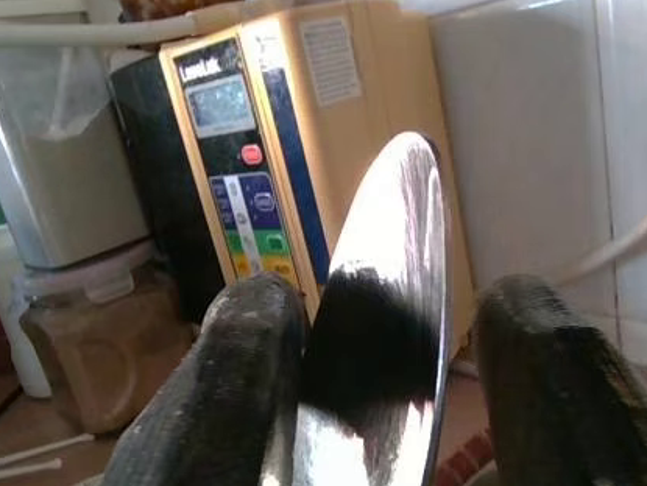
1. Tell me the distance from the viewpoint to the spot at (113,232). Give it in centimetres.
Around 54.7cm.
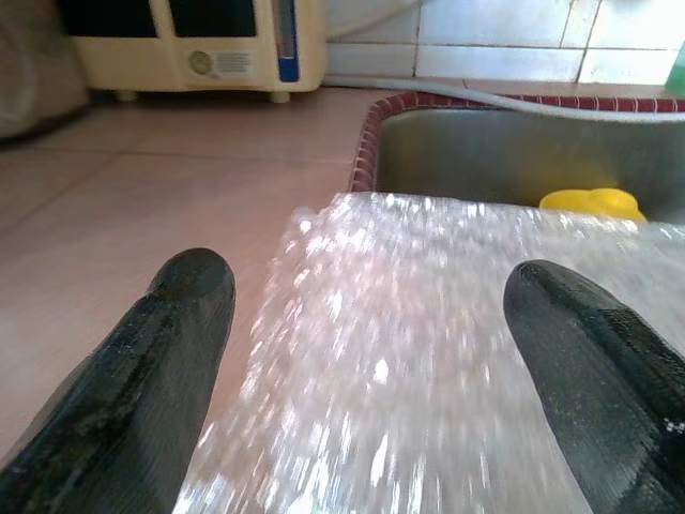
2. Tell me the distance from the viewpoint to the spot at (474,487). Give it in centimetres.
Around 9.2cm.
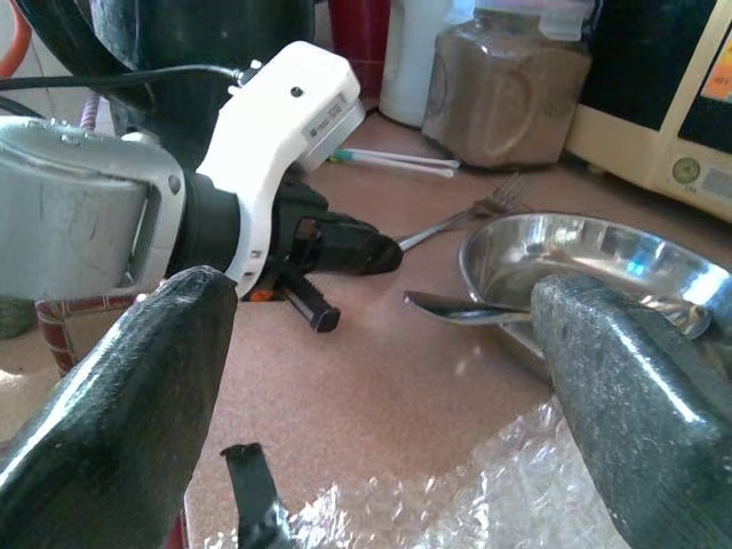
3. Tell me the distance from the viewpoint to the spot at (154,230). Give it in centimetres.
Around 15.9cm.
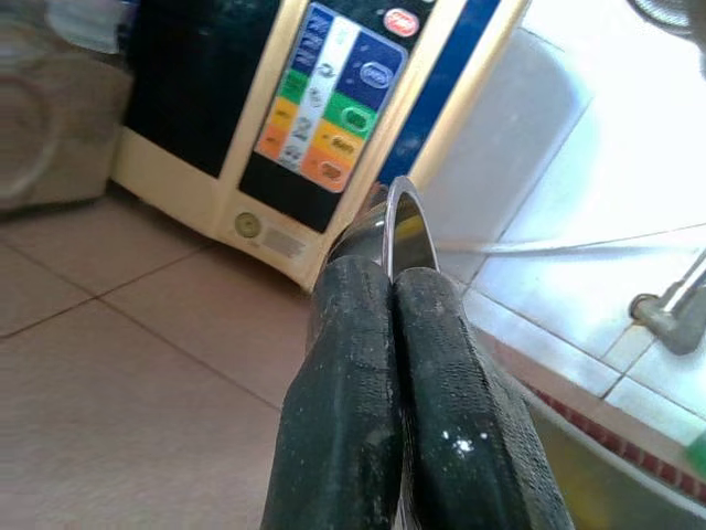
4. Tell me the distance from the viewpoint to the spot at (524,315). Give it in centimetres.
Around 48.2cm.
